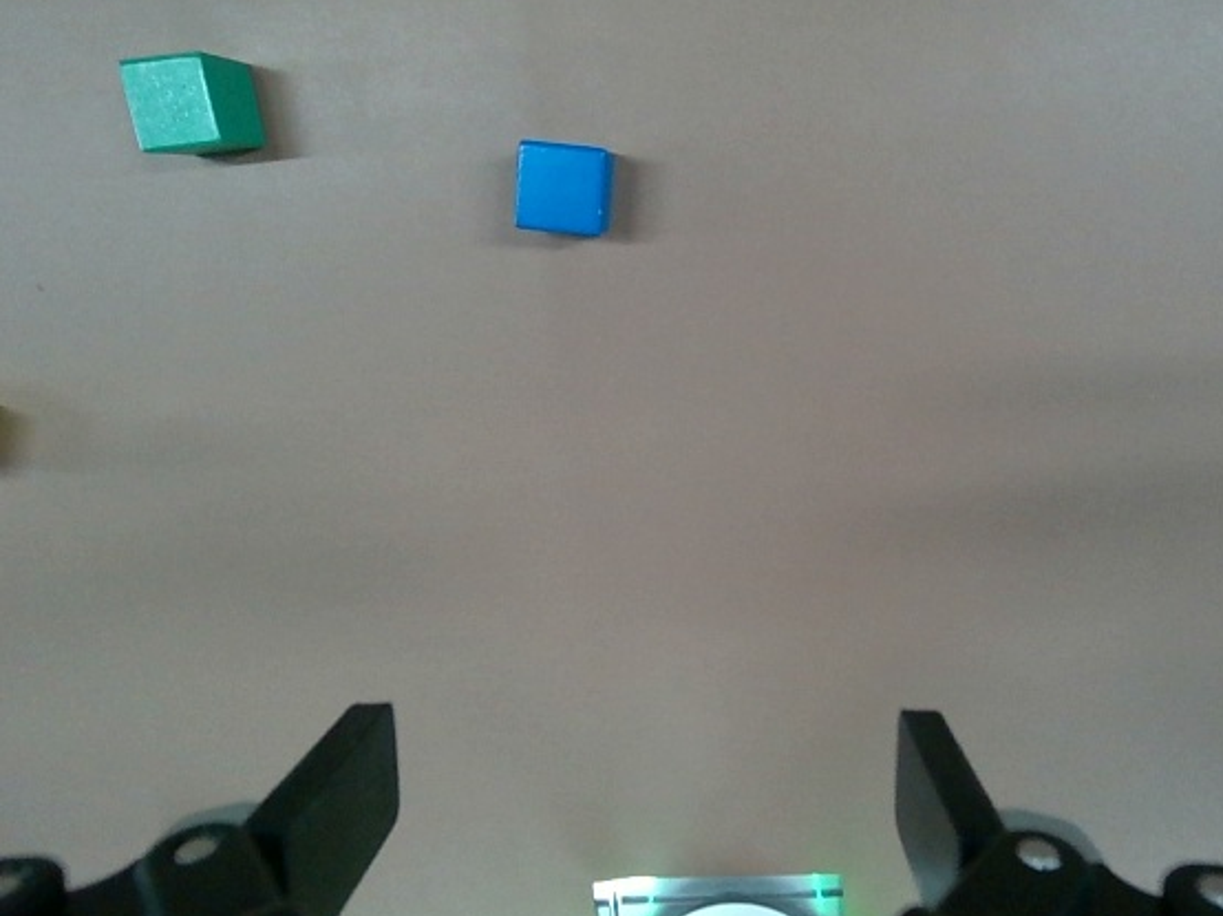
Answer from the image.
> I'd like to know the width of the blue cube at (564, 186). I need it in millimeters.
Approximately 55 millimeters.
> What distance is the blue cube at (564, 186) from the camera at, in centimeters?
Approximately 48.7 centimeters.
